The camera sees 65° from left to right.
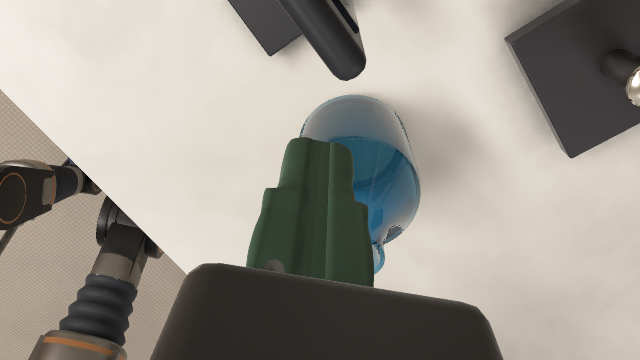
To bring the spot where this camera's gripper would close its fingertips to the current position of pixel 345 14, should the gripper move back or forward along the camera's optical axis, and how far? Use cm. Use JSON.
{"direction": "forward", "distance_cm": 2.2}

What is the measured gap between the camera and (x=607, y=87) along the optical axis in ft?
1.311

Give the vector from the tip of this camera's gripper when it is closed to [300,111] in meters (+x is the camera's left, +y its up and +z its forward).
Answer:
(0.017, 0.056, 0.284)

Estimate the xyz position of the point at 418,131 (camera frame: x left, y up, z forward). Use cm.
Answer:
(-9.0, 4.4, 45.8)

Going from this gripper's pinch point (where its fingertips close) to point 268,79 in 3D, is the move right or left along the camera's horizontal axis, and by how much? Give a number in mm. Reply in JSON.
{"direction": "left", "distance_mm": 44}

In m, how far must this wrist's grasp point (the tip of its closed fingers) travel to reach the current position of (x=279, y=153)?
0.308

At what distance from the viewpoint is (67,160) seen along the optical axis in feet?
4.017

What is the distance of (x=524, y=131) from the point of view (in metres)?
0.454

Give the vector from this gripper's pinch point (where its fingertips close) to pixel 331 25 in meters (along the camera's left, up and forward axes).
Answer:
(-0.005, 0.048, 0.006)

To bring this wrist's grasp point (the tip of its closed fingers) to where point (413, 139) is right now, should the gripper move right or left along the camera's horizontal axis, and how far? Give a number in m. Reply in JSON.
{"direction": "right", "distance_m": 0.087}

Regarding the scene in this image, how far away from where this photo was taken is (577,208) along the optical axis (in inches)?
19.29

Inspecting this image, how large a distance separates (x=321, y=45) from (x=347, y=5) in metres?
0.042

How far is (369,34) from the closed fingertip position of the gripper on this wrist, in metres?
0.279

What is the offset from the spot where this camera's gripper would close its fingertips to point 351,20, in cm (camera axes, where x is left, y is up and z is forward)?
(-1.3, 5.5, 2.3)

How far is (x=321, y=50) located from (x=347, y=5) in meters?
0.042

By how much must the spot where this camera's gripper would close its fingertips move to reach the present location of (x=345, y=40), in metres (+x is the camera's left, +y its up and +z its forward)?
(-0.010, 0.044, 0.008)

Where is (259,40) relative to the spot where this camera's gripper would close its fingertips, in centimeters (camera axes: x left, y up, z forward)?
(4.8, 10.8, 23.8)

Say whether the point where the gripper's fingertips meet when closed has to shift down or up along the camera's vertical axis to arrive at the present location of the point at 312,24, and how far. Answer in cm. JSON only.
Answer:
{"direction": "up", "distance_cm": 4.8}

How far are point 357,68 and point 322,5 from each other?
0.025m

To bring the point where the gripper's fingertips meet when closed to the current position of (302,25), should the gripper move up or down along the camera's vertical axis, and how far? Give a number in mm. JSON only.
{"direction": "up", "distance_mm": 48}
